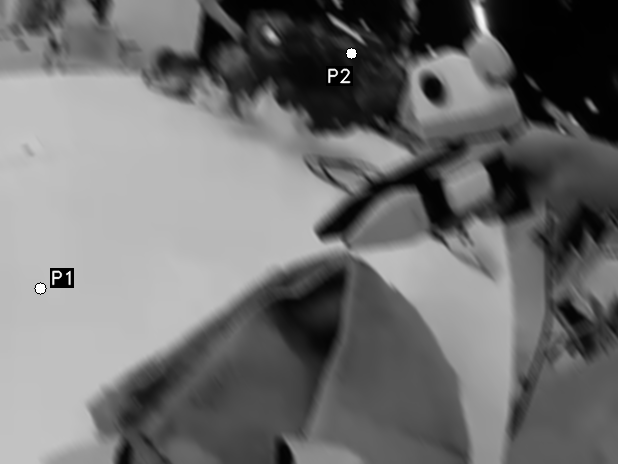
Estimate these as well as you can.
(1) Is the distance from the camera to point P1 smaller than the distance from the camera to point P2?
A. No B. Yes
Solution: B
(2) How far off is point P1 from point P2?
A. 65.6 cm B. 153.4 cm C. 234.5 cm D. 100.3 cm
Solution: A
